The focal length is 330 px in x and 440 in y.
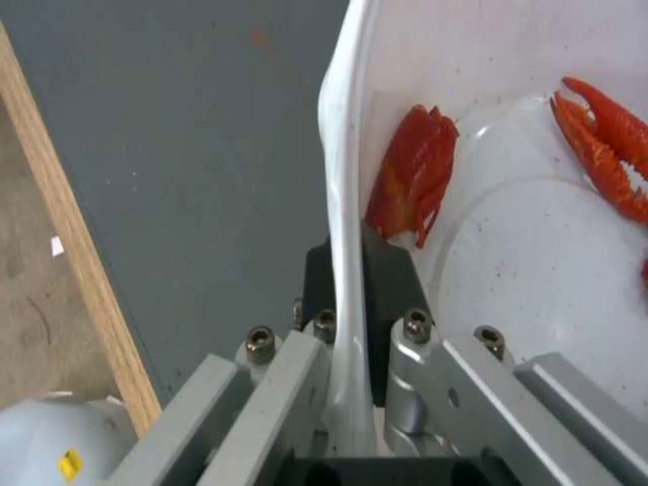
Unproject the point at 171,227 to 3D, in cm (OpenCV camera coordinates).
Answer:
(-8.0, -0.6, 17.1)

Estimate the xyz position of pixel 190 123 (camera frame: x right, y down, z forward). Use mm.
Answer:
(-76, -50, 183)

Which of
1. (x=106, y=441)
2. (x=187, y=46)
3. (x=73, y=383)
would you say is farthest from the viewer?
(x=73, y=383)

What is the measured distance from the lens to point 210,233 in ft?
0.555

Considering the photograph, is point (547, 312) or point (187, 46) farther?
point (187, 46)

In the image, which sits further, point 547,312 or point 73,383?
point 73,383

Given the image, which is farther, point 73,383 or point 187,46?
point 73,383

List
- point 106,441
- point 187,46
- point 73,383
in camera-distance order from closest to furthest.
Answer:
1. point 187,46
2. point 106,441
3. point 73,383

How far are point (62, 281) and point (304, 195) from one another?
3.631ft

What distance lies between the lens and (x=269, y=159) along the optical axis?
17.7cm

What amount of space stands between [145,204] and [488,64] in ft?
0.615

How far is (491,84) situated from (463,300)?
0.288 ft

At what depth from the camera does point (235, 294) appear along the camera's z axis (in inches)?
6.40

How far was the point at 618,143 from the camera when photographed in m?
0.166

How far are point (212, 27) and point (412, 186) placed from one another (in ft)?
0.461

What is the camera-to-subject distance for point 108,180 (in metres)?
0.178

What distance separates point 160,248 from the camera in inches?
6.63

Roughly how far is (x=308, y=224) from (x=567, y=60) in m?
0.149

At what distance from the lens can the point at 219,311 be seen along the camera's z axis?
16.1cm

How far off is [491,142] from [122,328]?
0.205 metres

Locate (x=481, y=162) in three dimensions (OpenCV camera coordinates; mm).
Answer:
(84, -32, 175)

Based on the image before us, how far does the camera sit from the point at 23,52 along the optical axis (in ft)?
0.645

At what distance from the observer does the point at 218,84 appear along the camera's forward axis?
188 millimetres
